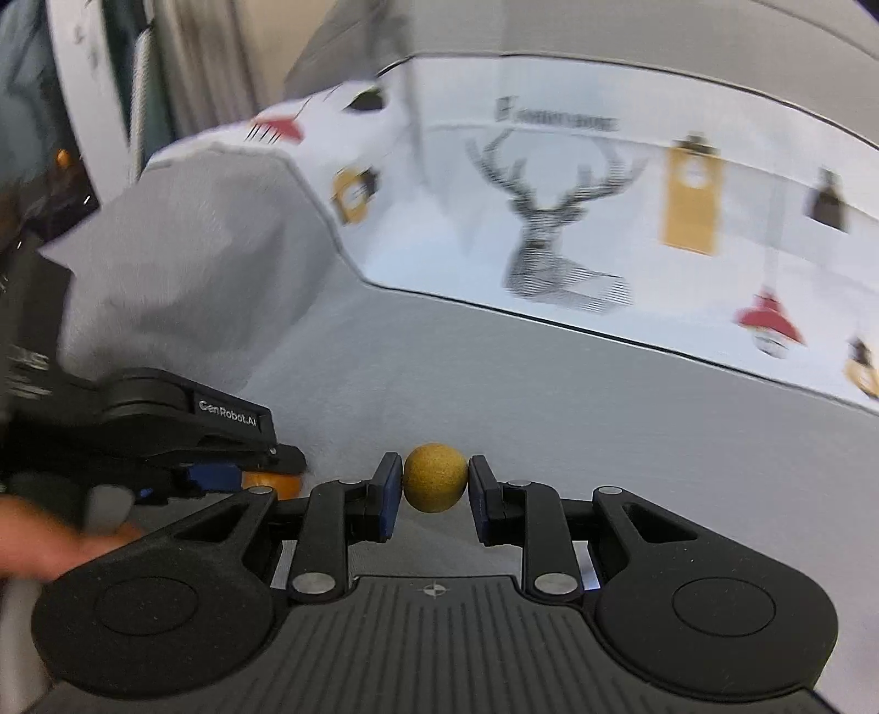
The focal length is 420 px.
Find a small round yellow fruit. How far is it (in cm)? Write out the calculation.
Position in the image: (435, 477)
Opposite edges: (435, 443), (435, 513)
Apparent span = 513 − 443 = 70 px
Real span ≈ 2.5 cm
Distance from the camera = focal length × real span / apparent span = 420 × 2.5 / 70 = 15.0 cm
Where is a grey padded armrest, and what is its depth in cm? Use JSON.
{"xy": [193, 264], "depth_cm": 25.9}
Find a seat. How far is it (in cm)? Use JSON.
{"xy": [550, 412], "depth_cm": 28.6}
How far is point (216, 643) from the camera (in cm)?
3.9
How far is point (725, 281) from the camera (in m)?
0.327
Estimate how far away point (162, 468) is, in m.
0.185
